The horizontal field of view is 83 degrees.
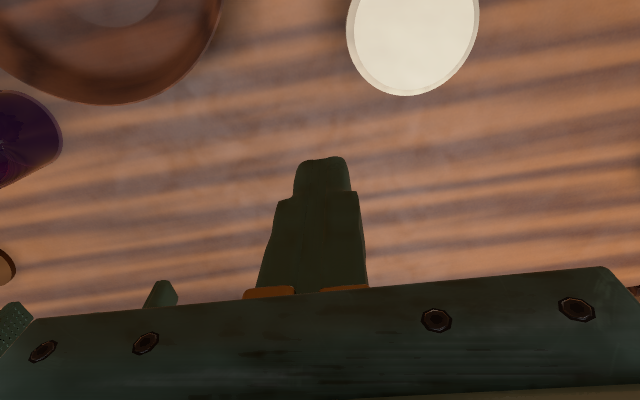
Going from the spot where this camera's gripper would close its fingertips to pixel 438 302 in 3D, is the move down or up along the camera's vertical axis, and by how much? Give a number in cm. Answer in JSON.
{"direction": "down", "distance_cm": 2.6}

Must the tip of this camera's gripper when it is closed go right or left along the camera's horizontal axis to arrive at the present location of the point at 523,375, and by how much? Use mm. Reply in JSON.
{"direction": "right", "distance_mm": 25}

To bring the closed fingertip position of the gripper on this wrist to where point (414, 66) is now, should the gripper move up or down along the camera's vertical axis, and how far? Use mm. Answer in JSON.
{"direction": "up", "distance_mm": 103}

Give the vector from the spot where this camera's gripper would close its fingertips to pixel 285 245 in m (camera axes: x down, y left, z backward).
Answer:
(0.022, 0.012, 0.052)

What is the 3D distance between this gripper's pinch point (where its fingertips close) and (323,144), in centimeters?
27.1

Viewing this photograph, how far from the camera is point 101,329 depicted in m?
0.069

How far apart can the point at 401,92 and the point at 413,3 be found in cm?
6.8

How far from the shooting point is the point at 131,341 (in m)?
0.065

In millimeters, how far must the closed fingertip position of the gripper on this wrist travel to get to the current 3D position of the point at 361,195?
299

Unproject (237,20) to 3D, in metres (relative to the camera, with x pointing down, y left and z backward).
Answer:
(-0.180, 0.083, -0.361)

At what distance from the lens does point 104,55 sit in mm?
361

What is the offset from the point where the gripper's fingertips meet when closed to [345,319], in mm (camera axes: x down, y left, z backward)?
(29, -2, 92)

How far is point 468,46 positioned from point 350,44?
0.319 ft

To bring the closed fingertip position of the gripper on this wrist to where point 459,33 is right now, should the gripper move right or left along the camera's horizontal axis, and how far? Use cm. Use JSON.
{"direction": "right", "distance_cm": 11.1}

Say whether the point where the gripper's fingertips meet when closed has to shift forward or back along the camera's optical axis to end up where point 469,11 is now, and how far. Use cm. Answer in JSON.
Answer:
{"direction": "forward", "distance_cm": 13.2}

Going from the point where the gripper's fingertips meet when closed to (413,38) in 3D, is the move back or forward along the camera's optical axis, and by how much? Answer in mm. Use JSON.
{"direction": "forward", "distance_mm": 141}

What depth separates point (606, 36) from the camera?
36.6 cm

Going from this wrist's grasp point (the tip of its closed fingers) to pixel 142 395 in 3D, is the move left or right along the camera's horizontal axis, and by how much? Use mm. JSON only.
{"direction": "left", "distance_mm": 29}

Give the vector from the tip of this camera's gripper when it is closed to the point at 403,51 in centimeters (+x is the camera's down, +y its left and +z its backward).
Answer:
(-11.4, -6.7, -14.5)

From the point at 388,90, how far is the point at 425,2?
0.071 meters
